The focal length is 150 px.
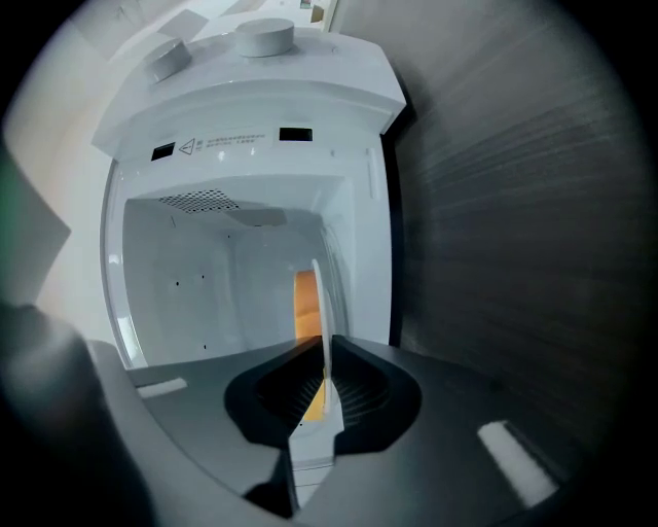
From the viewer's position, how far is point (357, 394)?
0.08 m

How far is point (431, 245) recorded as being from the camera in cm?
9.4

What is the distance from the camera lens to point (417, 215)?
0.338ft

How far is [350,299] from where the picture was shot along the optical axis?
0.12 metres

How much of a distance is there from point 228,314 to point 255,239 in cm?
16.4

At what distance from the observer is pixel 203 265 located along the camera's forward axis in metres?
0.22

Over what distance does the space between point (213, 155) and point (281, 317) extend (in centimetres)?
30.8

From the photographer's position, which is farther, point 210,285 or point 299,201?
point 210,285

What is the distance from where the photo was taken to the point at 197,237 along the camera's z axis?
0.675 feet

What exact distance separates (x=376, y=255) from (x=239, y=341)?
1.141 ft

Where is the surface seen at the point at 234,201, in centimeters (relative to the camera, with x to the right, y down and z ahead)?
(-8.9, -5.6, 12.8)

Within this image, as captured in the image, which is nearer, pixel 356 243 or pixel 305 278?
pixel 356 243

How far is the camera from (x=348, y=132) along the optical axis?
0.10 m

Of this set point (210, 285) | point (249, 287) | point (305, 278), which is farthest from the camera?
point (249, 287)

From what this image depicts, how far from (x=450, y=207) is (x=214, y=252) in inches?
13.14

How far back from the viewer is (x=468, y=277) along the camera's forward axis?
0.07m

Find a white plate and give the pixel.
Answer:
[321,308]

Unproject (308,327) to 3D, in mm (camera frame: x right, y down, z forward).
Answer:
(-15, 51, 112)
